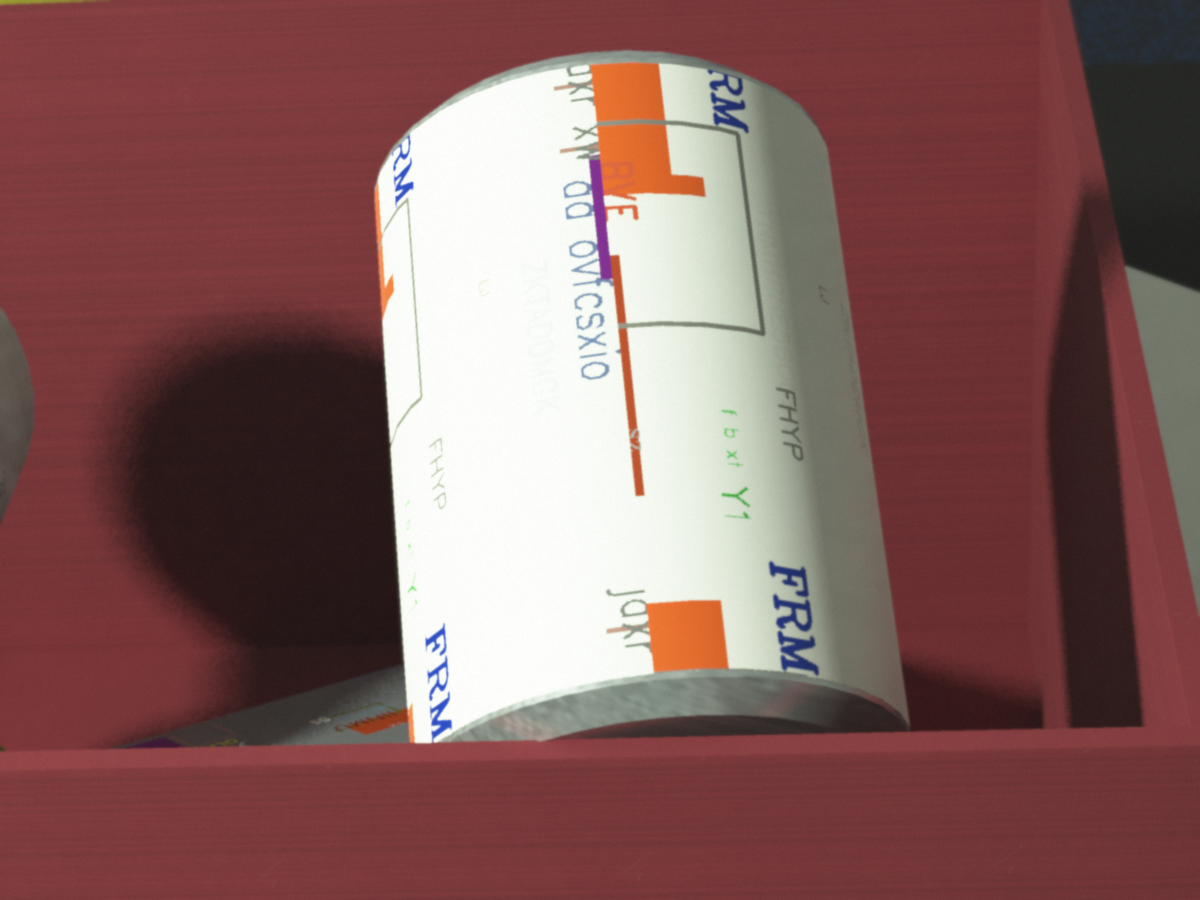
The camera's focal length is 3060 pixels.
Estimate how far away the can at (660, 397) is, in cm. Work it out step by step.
Real size ~ 7.2 cm
Edges: (389, 415), (860, 384)
Apparent size = sqrt((860 - 389)**2 + (415 - 384)**2) = 472 px
Depth = focal length * real size / apparent size = 3060 * 7.2 / 472 = 46.7 cm
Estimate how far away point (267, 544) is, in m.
0.717
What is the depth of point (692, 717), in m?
0.423
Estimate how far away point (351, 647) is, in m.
0.731
